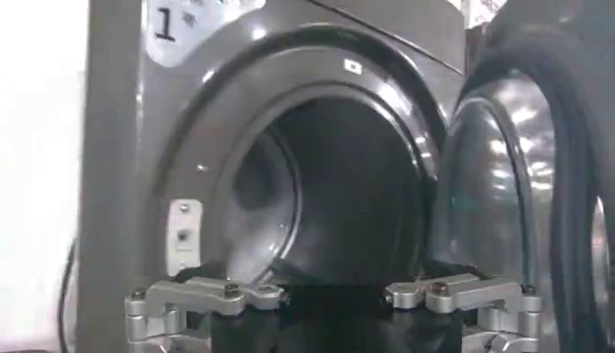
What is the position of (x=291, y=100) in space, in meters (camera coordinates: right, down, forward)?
(-0.018, -0.099, 0.408)

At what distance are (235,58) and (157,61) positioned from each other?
3.25 inches

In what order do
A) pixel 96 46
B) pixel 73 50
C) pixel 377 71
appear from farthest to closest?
pixel 73 50 > pixel 377 71 > pixel 96 46

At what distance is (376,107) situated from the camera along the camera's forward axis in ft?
1.703

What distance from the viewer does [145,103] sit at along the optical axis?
0.996 feet

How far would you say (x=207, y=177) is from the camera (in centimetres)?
34.6

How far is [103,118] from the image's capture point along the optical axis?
0.300 metres

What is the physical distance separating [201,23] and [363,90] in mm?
263

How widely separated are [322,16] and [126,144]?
0.289m

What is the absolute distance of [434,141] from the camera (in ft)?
1.930

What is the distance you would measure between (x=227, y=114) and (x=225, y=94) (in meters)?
0.022

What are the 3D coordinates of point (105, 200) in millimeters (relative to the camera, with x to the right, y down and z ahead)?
(-192, 22, 302)

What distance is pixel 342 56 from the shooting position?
46.1cm

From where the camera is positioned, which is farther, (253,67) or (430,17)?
(430,17)

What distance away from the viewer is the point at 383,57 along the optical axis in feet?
1.650

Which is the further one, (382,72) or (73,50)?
(73,50)

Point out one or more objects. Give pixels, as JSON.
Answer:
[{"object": "dark drum", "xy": [355, 181]}]

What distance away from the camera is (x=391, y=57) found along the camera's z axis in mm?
511
